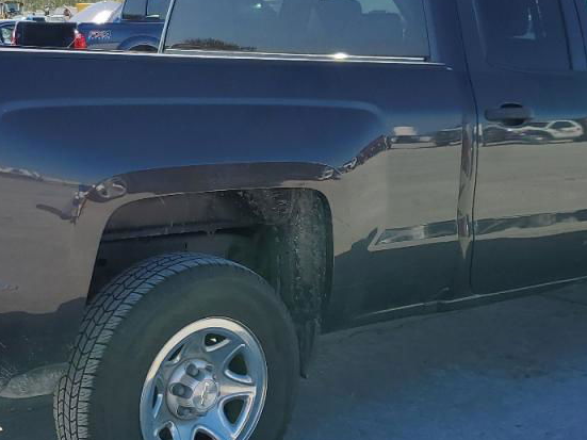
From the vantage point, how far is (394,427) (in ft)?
13.8

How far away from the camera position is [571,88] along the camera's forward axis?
14.5ft

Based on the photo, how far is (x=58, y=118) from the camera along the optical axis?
9.17ft

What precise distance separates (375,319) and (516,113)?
997 millimetres

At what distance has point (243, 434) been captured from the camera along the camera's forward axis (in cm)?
336

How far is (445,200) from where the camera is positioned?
3884mm

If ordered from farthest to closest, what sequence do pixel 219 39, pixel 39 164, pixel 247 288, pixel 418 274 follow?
pixel 219 39 → pixel 418 274 → pixel 247 288 → pixel 39 164

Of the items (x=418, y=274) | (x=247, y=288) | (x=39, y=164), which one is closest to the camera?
(x=39, y=164)

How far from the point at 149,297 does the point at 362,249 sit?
932 mm

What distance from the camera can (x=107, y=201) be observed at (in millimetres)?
2912

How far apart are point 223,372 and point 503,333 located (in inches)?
105

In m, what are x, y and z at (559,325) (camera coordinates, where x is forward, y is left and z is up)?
(5.81, -1.48, -0.59)

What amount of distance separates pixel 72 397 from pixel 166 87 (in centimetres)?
97

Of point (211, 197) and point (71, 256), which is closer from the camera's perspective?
point (71, 256)

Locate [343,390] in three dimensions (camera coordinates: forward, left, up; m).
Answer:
(4.64, -0.22, -0.77)

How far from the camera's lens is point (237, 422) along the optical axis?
342 centimetres

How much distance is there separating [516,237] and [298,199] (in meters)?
1.08

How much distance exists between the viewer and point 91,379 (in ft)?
9.70

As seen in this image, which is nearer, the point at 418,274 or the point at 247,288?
the point at 247,288

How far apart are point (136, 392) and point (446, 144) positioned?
60.3 inches

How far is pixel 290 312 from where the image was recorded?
12.3 ft

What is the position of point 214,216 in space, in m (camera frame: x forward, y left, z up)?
(3.51, 0.27, 0.01)

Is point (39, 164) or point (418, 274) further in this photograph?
point (418, 274)
